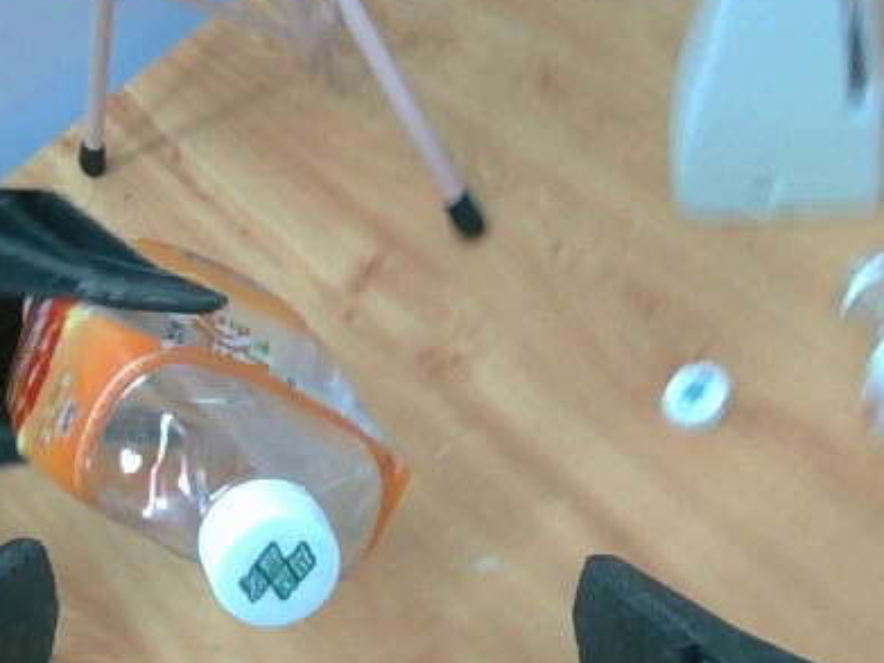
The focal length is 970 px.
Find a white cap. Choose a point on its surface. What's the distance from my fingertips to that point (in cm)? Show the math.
Where the fingertips would meet: at (310, 567), depth ≈ 14.9 cm
White cap: at (270, 546), depth ≈ 21.0 cm
Forward = object depth - fingertip depth = 21.0 - 14.9 = 6.1 cm
Right of the fingertips ≈ -1.1 cm
Down from the fingertips ≈ 0.3 cm
Total distance = √(forward² + right² + down²) = √(6.1² + (-1.1)² + 0.3²) = 6.2 cm
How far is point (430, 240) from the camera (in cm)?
59.6
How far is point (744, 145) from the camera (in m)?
0.494
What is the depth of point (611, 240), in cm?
55.3
